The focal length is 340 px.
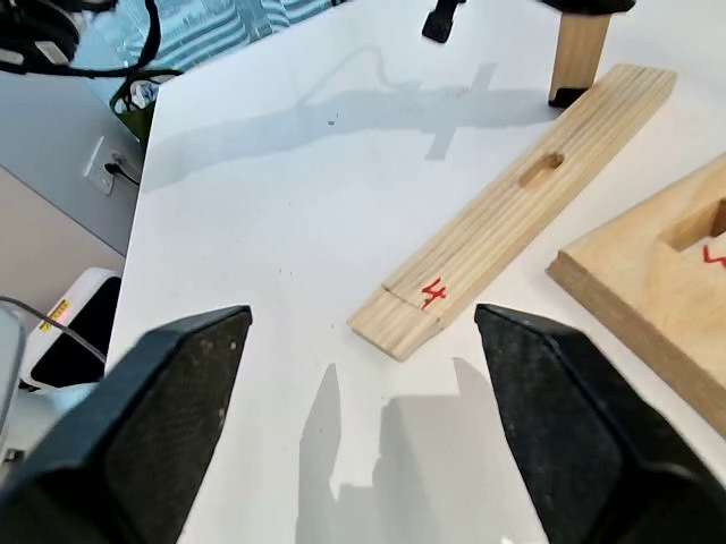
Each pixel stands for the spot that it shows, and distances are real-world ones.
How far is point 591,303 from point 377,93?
0.861ft

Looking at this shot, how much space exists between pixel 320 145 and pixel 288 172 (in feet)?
0.12

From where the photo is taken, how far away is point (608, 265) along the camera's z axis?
0.469ft

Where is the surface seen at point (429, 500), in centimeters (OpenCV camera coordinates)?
(2.7, 8.3, 13.7)

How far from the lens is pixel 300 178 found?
0.912 feet

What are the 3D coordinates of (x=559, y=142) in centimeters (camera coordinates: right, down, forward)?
(11.5, -8.8, 20.1)

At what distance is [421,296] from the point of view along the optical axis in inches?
6.93

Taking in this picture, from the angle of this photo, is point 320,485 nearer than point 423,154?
Yes

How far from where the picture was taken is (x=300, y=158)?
29.5cm

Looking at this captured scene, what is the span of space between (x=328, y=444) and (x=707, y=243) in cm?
19.0

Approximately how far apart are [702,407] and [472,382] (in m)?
0.08

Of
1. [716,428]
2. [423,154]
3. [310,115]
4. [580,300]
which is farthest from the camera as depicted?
[310,115]

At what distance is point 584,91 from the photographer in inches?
8.69

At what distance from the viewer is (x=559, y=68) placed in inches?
8.48

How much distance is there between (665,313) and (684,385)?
28 millimetres

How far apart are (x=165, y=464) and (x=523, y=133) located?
263mm

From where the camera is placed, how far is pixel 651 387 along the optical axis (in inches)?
5.33

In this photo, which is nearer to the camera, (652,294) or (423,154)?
(652,294)

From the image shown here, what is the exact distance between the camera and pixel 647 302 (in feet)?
0.43

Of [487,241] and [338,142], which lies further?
[338,142]

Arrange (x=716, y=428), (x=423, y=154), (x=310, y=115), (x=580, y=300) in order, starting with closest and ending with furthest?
(x=716, y=428), (x=580, y=300), (x=423, y=154), (x=310, y=115)

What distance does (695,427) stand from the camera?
124 mm

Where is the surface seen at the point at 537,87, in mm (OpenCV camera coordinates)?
(129, -152, 255)
